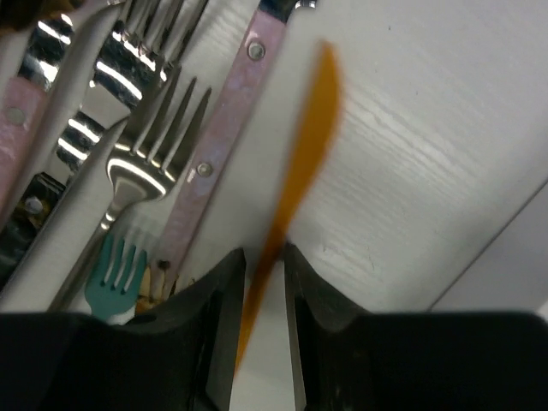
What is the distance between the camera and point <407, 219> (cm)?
14.8cm
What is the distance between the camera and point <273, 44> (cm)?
11.9cm
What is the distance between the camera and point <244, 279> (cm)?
15.3cm
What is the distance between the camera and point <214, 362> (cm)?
8.6cm
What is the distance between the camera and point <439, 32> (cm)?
12.1cm
